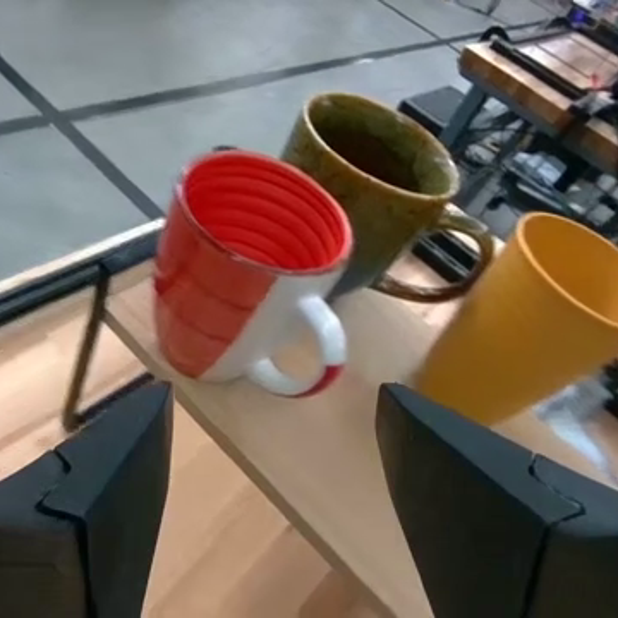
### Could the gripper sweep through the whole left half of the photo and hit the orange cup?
no

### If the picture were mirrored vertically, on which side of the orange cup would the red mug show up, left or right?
left

